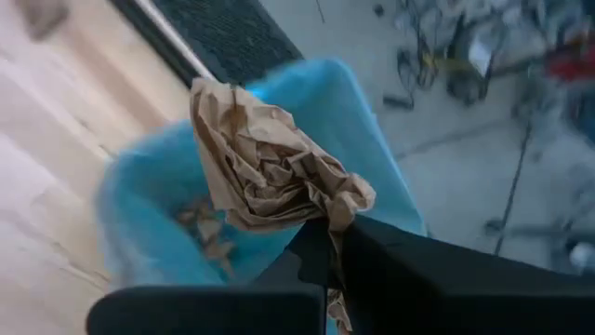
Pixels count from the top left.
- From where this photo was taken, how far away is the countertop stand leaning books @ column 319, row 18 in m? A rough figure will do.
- no countertop stand leaning books in this image
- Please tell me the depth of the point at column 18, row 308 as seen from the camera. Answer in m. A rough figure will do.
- 0.28m
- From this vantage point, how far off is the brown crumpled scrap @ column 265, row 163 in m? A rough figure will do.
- 0.10m
